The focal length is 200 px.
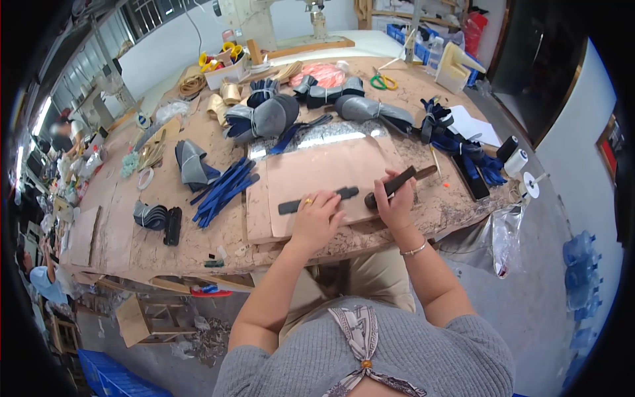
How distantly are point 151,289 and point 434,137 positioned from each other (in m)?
1.810

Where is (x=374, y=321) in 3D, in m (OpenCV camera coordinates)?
(0.079, 0.180, 0.245)

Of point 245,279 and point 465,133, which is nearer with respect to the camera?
point 465,133

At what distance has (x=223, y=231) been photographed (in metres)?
0.447

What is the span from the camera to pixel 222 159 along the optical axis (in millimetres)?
557

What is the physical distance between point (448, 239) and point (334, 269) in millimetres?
479

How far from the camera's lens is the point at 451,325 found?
0.213 meters

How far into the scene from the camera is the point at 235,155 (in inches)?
21.93

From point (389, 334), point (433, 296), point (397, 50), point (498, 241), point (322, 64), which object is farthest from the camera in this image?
point (397, 50)

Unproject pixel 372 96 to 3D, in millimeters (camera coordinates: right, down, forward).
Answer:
(186, -348, 636)

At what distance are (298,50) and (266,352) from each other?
43.11 inches

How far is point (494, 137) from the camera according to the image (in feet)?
1.657

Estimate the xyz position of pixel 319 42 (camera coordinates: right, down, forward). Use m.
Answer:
(0.003, -0.780, 0.817)

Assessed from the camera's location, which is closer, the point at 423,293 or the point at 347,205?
the point at 423,293

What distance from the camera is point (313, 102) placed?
0.590 metres

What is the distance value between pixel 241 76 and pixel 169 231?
65.0cm

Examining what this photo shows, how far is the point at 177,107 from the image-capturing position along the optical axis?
63.9 centimetres

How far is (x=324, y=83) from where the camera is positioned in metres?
0.658

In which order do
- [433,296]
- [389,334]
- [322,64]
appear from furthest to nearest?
[322,64], [433,296], [389,334]

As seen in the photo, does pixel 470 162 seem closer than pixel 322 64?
Yes

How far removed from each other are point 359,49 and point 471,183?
0.773 m

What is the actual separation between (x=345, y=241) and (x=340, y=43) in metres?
0.933

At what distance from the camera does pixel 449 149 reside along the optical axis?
0.497m
